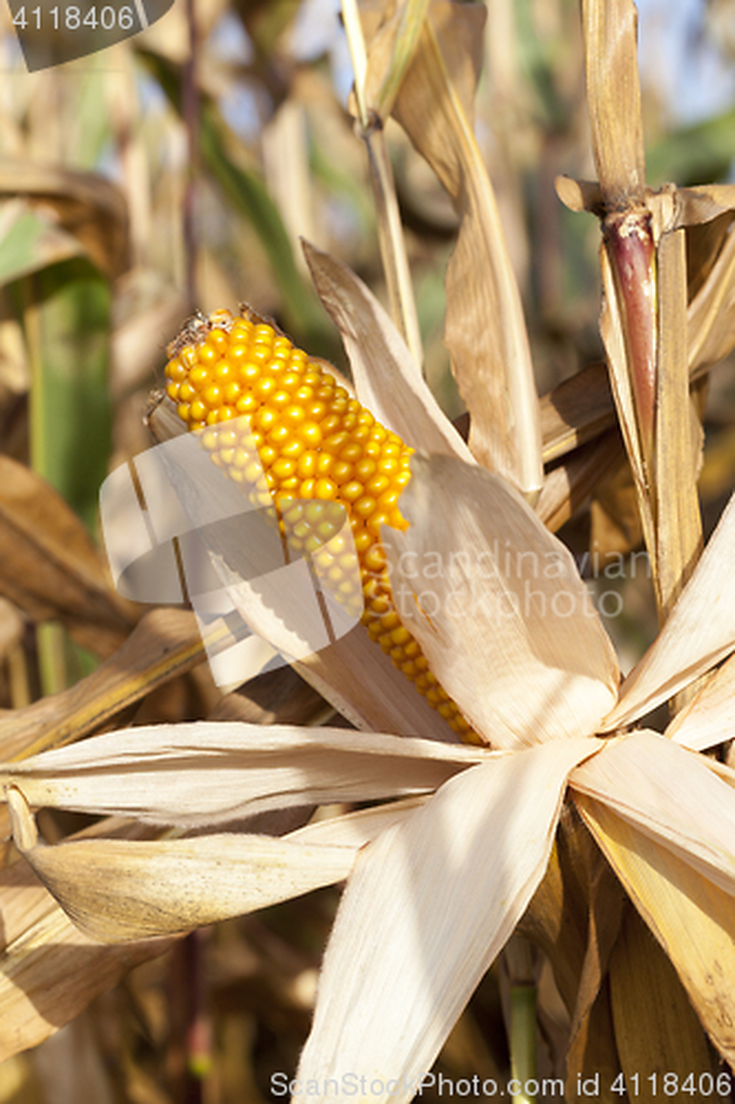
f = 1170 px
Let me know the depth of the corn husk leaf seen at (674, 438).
Roughly 37.7 centimeters
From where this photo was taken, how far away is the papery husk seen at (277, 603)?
Roughly 39.3 centimeters
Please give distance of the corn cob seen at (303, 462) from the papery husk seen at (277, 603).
Roughly 5.6 centimeters
